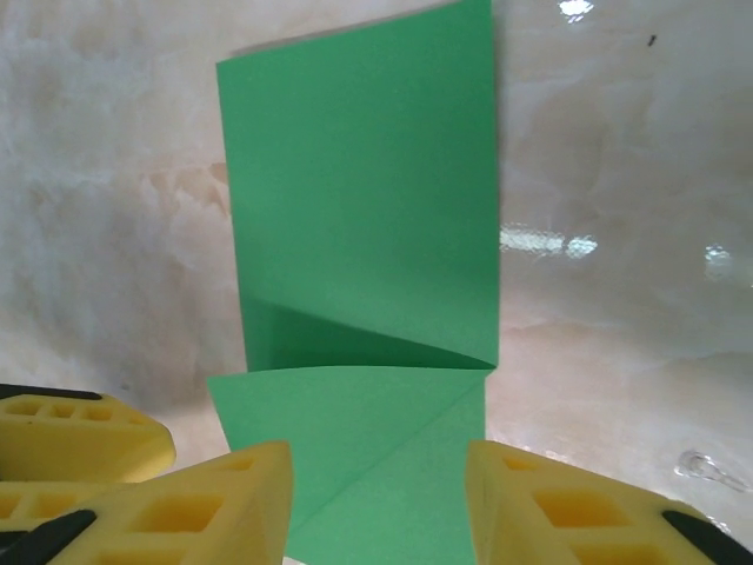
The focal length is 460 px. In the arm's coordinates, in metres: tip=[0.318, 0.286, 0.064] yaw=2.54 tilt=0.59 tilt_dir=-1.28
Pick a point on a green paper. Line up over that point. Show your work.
Green paper: at (361, 130)
Where the gripper would land: (460, 389)
Error right in the picture ≈ -0.032 m
Error up in the picture ≈ 0.080 m
Picture right, in the arm's axes = (cos(yaw), sin(yaw)) = (cos(2.54), sin(2.54)) = (-0.824, 0.566)
Picture up, in the arm's axes = (-sin(yaw), cos(yaw)) = (-0.566, -0.824)
Move = error right × picture right + error up × picture up = -0.032 × (-0.824, 0.566) + 0.080 × (-0.566, -0.824) = (-0.019, -0.084) m
Goal = tip + move = (0.318, 0.286) + (-0.019, -0.084) = (0.299, 0.202) m
Length of the move = √((-0.019)² + (-0.084)²) = 0.086 m
Lined up before the move (within 0.02 m)? 0.086 ≥ 0.02, so no
